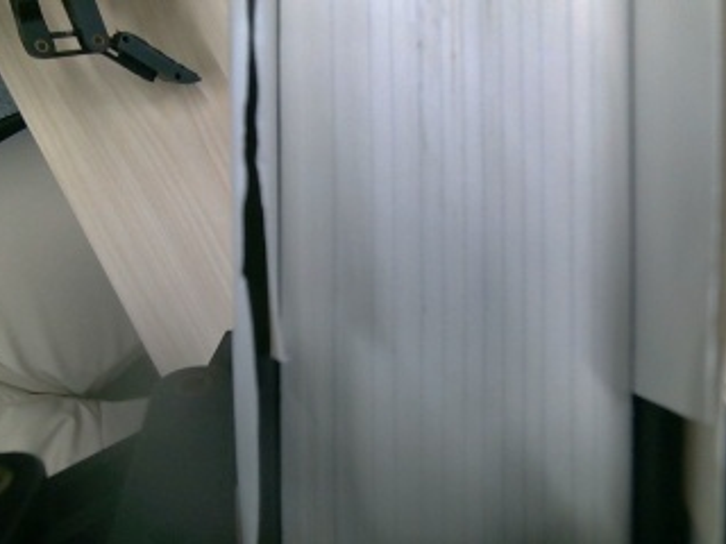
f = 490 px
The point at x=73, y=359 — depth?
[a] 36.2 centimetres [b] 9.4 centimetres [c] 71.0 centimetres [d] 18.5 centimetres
a
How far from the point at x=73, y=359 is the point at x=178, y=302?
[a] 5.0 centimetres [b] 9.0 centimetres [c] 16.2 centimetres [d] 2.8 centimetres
c
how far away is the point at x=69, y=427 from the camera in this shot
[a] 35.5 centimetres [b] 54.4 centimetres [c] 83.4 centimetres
a
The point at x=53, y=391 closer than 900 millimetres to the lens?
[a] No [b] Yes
b
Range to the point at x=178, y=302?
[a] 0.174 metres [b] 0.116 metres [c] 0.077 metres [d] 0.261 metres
d
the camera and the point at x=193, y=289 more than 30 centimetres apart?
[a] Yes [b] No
b
